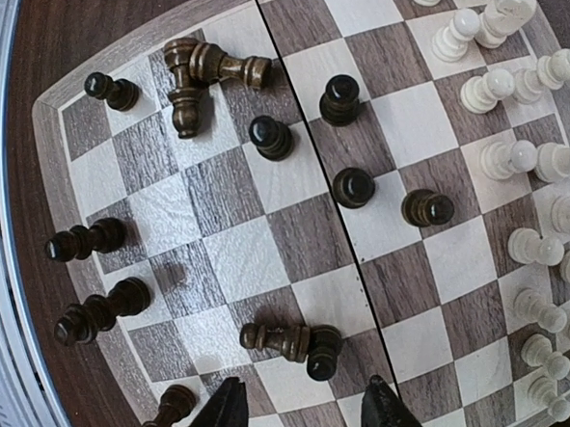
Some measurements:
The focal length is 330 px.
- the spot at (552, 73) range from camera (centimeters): 9
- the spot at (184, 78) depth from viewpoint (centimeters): 12
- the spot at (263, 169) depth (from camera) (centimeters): 13
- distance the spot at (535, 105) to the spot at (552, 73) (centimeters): 3
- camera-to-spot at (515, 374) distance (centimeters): 12
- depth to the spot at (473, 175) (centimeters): 12
